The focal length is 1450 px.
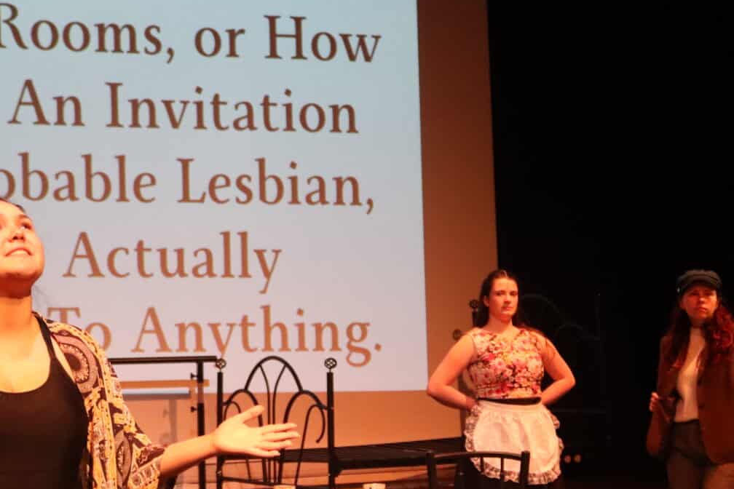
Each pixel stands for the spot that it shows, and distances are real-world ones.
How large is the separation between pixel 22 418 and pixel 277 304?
5.55 m

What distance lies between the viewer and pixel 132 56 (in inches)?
310

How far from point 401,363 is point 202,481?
134 centimetres

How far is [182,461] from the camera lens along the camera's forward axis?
8.38 ft

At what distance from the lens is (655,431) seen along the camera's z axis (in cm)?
554

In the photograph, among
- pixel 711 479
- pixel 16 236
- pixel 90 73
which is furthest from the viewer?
pixel 90 73

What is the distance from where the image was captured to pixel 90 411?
2468 millimetres

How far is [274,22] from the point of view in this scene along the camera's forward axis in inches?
318

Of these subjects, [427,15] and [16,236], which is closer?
[16,236]

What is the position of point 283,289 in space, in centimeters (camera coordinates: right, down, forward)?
(-46, 25, 791)

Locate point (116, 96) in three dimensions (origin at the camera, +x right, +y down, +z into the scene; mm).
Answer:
(-1357, -804, 7818)

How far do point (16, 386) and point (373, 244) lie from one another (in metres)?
5.81

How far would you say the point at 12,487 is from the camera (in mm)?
2337

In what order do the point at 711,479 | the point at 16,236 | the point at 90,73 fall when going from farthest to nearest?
the point at 90,73 → the point at 711,479 → the point at 16,236

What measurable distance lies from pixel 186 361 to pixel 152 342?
0.31 meters

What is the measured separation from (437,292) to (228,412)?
1457 millimetres

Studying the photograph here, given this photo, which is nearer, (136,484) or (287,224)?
(136,484)

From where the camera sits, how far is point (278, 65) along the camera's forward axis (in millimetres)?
8077

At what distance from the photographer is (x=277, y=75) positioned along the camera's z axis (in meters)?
8.07

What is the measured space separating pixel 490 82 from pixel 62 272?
2955 mm

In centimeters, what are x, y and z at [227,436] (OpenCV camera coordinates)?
(-24, 33, 246)

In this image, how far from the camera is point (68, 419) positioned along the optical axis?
7.86 ft
